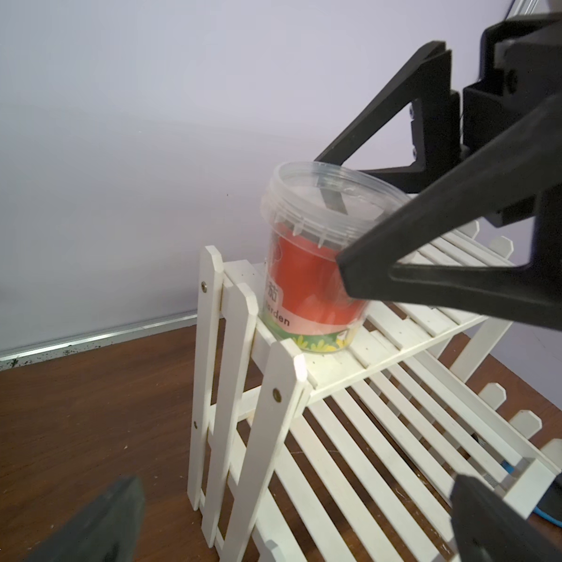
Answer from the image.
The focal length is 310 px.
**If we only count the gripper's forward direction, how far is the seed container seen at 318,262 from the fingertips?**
Roughly 0.054 meters.

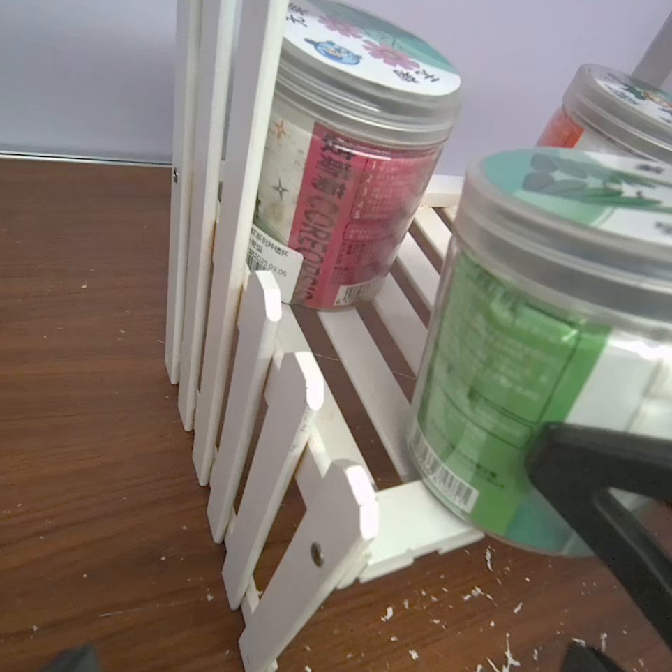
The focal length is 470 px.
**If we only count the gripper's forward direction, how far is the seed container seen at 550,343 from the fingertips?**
Roughly 0.037 meters.

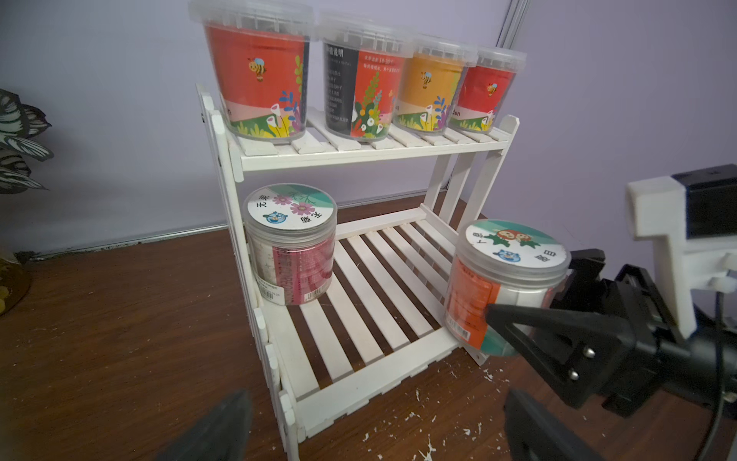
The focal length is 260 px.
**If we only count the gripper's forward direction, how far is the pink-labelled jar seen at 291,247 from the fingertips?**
Roughly 0.135 meters.

